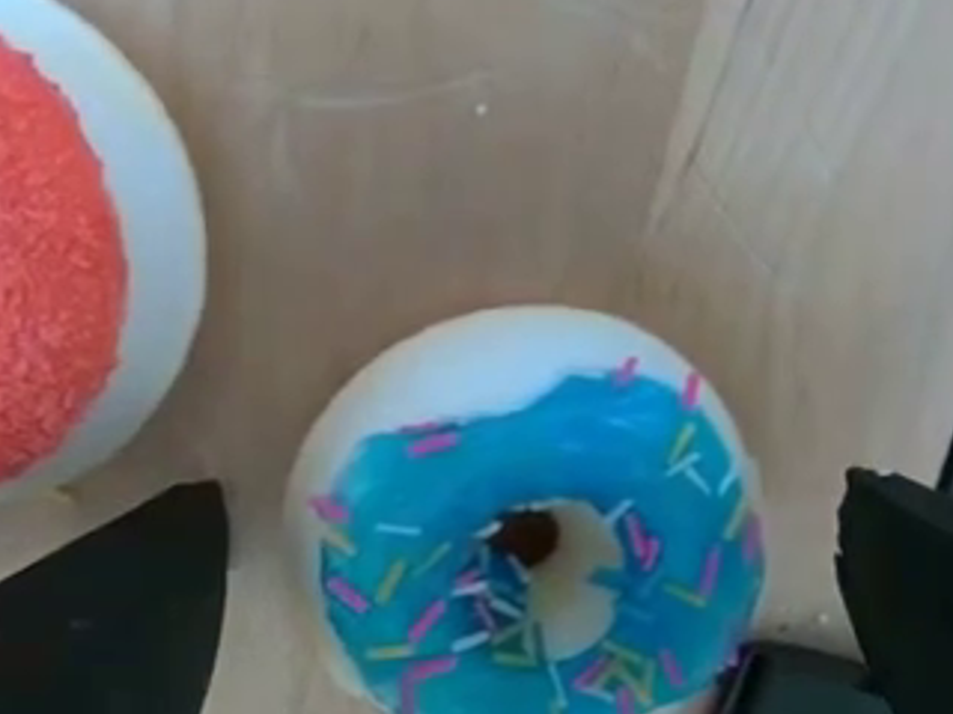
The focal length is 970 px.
**Question:** What translation of the gripper, in its own frame, lands the fingertips on the tiny donut at (528, 531)? [millimetres] A rough figure will do.
**Answer:** 0 millimeters right; 0 millimeters down; 7 millimeters back

